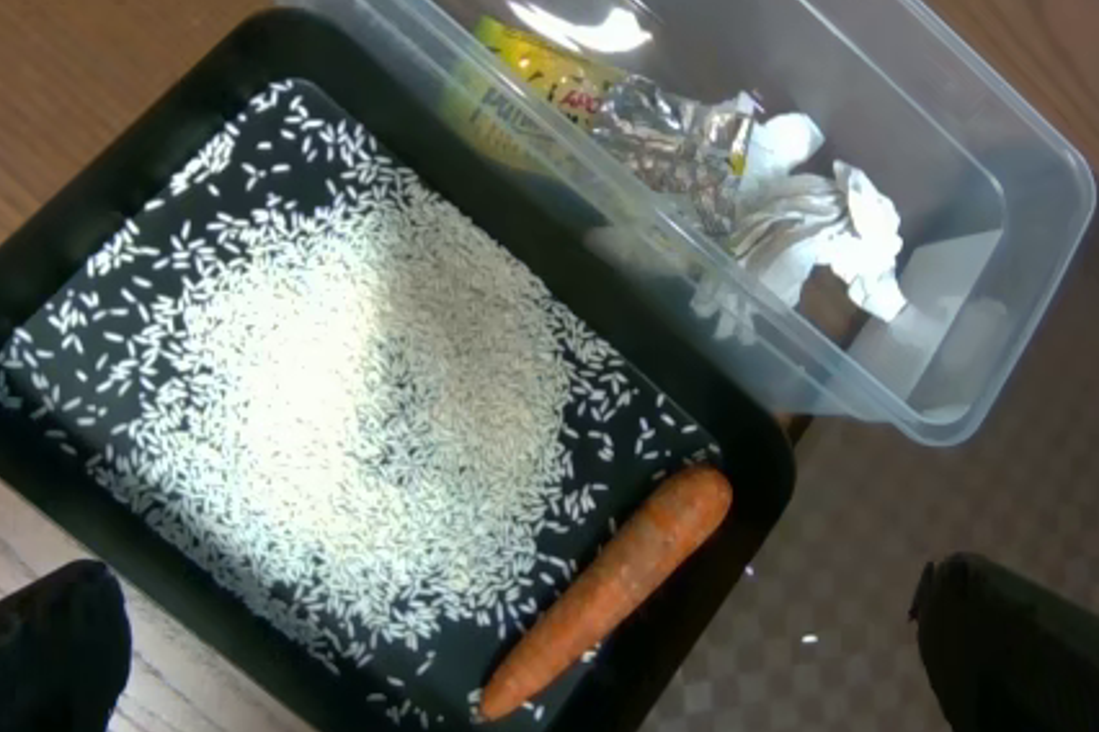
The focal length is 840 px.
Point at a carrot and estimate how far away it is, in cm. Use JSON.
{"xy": [674, 521], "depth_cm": 32.1}
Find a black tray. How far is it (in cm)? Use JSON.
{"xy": [285, 45], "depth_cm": 32.1}
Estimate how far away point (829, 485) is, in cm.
36.8
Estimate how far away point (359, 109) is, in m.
0.335
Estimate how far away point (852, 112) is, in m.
0.357
